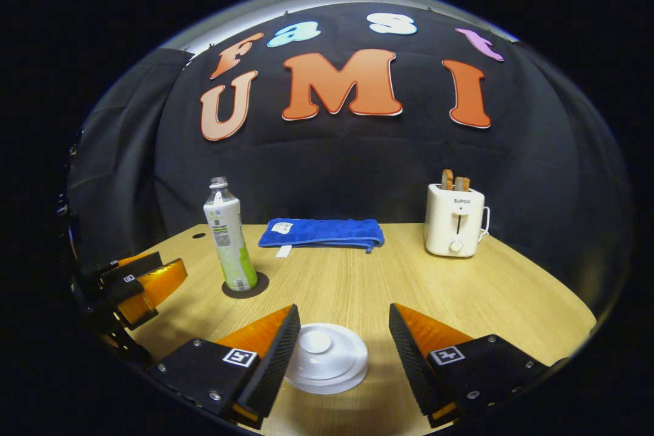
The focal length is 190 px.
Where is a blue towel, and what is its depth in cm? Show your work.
Pixel: (289, 232)
Edge pixels: (263, 235), (383, 236)
Size in the image = √((383 − 263)² + (236 − 235)²) = 120 px
Actual size ≈ 35.6 cm
Depth = focal length × actual size / size in the image = 190 × 35.6 / 120 = 56.4 cm
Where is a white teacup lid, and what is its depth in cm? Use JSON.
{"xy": [327, 365], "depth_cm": 11.5}
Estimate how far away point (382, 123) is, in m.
0.543
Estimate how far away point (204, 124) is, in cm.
54.0
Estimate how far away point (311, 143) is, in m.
0.590
